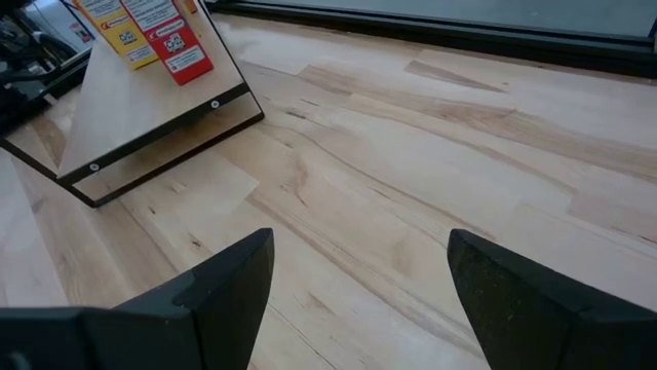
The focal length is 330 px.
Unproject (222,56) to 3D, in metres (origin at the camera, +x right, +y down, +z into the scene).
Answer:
(-0.129, -0.150, 0.382)

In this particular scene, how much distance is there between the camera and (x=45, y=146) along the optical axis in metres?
0.492

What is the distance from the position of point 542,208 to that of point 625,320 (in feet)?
0.591

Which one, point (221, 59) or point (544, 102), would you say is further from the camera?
point (221, 59)

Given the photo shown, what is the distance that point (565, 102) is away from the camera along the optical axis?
0.261 meters

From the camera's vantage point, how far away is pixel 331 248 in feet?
0.786

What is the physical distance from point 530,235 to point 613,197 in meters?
0.056

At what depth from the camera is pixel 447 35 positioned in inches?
13.69

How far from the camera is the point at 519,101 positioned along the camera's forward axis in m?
0.276

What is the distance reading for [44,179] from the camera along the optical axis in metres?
0.425

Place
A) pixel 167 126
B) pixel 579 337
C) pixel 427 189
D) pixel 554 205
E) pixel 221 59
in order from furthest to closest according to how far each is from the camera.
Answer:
pixel 221 59
pixel 167 126
pixel 427 189
pixel 554 205
pixel 579 337

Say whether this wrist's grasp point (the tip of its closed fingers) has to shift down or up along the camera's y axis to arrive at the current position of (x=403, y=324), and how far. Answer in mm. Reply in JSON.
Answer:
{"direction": "down", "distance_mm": 61}

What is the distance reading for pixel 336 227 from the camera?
0.820ft

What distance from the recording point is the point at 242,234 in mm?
271

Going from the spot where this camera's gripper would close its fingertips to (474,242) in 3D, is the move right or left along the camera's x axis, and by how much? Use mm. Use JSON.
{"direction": "right", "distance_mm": 29}

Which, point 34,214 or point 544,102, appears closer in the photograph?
point 544,102

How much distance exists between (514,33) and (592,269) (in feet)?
0.755

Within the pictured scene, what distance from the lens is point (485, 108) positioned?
0.926 ft

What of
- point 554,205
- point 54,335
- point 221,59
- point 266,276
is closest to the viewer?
point 54,335

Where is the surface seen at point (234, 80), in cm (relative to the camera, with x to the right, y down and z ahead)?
(-10.1, -10.8, 33.9)

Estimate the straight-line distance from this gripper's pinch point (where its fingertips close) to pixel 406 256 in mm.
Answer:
119

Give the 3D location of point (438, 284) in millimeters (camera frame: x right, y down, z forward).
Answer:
(63, 59, 202)

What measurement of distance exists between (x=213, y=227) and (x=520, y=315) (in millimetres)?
258

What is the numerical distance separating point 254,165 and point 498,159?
21.2 centimetres

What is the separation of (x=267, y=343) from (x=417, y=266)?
10.6 centimetres

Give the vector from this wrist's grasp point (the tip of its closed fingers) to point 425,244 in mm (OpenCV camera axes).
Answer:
(50, 19, 112)
